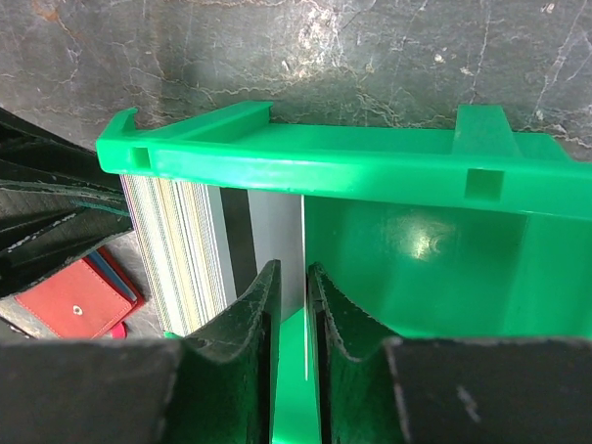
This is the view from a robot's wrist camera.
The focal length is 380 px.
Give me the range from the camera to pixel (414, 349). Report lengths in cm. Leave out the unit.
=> 3.4
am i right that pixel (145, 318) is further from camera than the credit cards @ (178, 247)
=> Yes.
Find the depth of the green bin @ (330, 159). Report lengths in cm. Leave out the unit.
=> 9.2
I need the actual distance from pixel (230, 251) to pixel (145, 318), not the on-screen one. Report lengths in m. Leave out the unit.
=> 0.163
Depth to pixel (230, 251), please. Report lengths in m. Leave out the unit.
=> 0.152
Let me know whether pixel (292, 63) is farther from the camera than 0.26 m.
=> No.
